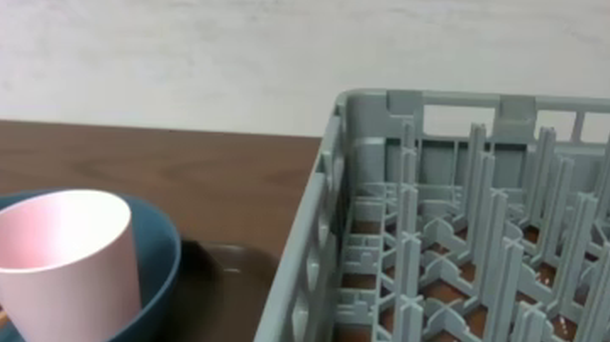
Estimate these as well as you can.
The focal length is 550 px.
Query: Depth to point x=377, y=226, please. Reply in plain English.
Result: About 17.4 inches.
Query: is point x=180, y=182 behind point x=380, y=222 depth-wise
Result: Yes.
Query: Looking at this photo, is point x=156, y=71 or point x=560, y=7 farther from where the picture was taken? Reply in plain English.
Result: I think point x=156, y=71.
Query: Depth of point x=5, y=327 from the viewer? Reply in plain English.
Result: Roughly 13.9 inches.
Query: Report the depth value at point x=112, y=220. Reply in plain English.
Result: That's 12.5 inches.
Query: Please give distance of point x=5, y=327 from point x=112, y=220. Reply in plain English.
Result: Roughly 4.2 inches.
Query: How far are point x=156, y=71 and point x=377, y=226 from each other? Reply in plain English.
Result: About 12.6 inches, straight-line.
